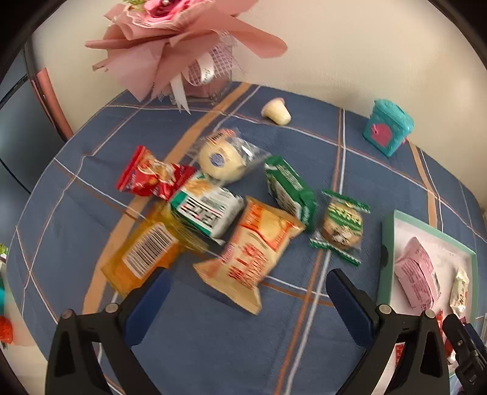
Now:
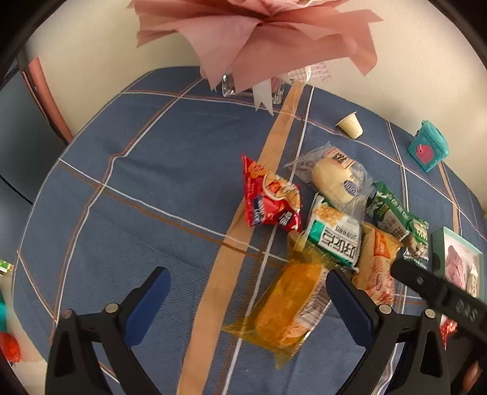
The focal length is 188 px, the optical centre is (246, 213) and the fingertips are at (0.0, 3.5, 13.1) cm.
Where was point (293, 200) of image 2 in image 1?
[160, 174]
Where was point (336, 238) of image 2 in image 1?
[198, 207]
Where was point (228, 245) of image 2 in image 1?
[127, 214]
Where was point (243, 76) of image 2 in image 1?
[157, 86]
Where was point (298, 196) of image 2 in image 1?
[165, 170]
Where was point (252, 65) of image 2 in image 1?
[164, 76]
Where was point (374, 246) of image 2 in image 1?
[243, 218]
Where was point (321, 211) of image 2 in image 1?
[192, 183]
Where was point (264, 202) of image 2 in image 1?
[135, 175]
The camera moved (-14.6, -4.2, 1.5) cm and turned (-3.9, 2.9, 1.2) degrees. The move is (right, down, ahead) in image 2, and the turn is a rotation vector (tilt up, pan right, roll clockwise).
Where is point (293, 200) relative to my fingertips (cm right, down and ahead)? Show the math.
Same point in image 1: (160, 174)
Lens distortion: too large to triangulate
Depth: about 16.4 cm
Right of the camera = (x - centre x) * depth / focal length = (293 - 246) * 16.4 / 188 = 4.1 cm
Down from the camera = (y - centre y) * depth / focal length = (200 - 213) * 16.4 / 188 = -1.1 cm
From the fingertips = (right, down, depth) - fingertips = (4.1, -1.1, 16.4) - (0.0, 3.5, 13.1) = (4.1, -4.6, 3.3) cm
Between the fingers? no
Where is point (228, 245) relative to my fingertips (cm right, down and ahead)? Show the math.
Same point in image 1: (127, 214)
Lens distortion: too large to triangulate
Depth: about 18.5 cm
Right of the camera: about -1.8 cm
Down from the camera: about 3.3 cm
From the fingertips = (right, down, depth) - fingertips = (-1.8, 3.3, 18.5) - (0.0, 3.5, 13.1) = (-1.8, -0.2, 5.4) cm
Between the fingers? no
